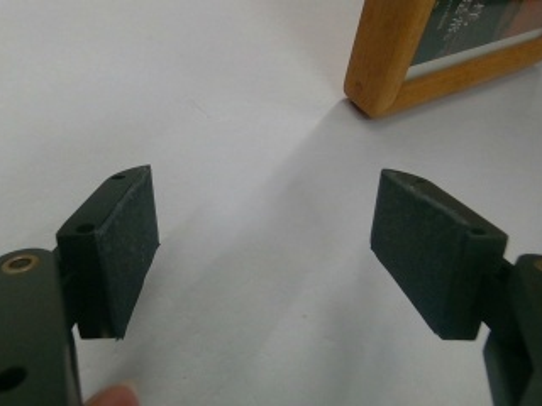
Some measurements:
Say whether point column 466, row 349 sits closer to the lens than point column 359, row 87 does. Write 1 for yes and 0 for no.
1
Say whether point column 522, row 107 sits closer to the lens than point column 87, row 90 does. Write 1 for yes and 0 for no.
0
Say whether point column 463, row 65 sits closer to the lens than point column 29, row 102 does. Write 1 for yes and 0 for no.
0
